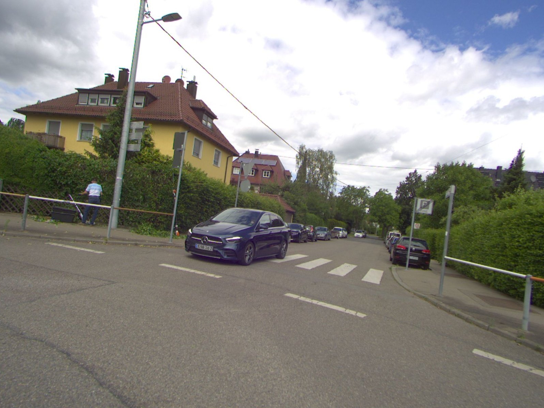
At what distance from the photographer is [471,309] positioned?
23.0ft

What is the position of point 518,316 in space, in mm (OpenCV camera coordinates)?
(5126, 2252, 7072)

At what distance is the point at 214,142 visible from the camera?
1172 inches

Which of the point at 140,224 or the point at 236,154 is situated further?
the point at 236,154

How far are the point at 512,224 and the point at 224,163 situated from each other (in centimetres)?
2566

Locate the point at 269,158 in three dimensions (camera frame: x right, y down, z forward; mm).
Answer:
(-453, -7476, 57435)

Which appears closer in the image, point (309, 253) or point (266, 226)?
point (266, 226)

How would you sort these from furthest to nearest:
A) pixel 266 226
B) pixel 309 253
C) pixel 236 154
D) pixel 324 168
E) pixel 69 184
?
pixel 324 168
pixel 236 154
pixel 309 253
pixel 69 184
pixel 266 226

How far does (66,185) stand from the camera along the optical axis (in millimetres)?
13234

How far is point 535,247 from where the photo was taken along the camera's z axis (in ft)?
28.9

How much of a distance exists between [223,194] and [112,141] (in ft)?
21.3

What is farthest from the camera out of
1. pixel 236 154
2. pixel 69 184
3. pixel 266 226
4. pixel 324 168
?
pixel 324 168

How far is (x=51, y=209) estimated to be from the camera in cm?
1206

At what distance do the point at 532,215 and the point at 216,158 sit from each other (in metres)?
25.3

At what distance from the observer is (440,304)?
7.23 m

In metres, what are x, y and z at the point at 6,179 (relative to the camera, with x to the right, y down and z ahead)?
(-9.25, -0.81, 11.46)

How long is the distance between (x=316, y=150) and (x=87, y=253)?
57.6 m

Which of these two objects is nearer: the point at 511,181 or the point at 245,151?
the point at 511,181

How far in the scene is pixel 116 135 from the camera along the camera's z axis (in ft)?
57.3

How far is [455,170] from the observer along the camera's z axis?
38548 millimetres

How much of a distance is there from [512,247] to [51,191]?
15.1 m

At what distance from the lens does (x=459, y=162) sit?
4006 centimetres

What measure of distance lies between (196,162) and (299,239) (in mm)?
10262
